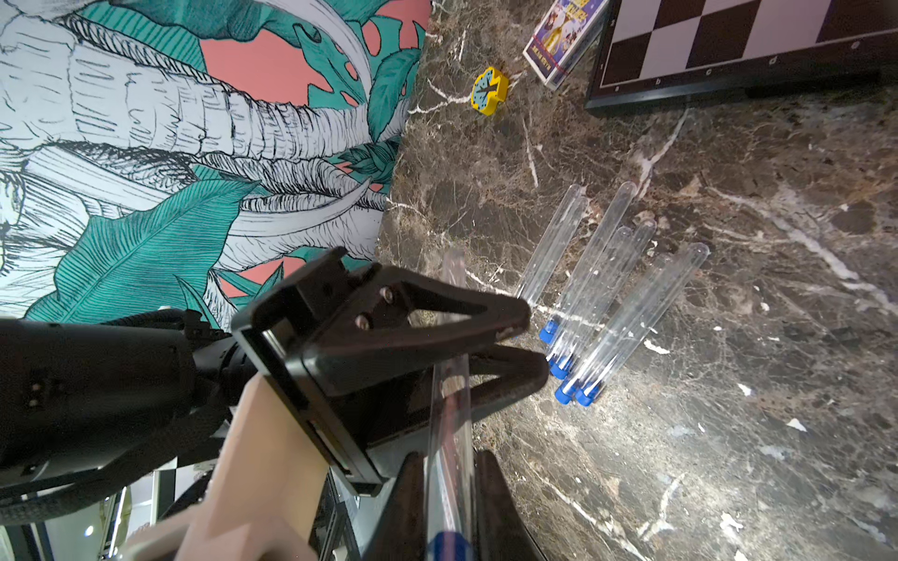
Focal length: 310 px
To grab the chessboard at 671,43, do I steer left or right?
Right.
To grab the tube at 587,263, do I steer left or right?
Right.
To grab the small yellow toy at 484,100, do I steer left or right?
Right.
what's the forward distance to the small yellow toy at 484,100 from the fingertips along the gripper's axis
40.9 cm.
How far above or below the gripper's pointing line does the chessboard at 671,43 sit in the in-hand camera?
13.6 cm up.
Robot self-check: advance 43 cm in gripper direction; still short of the chessboard at 671,43? True or false?
False.
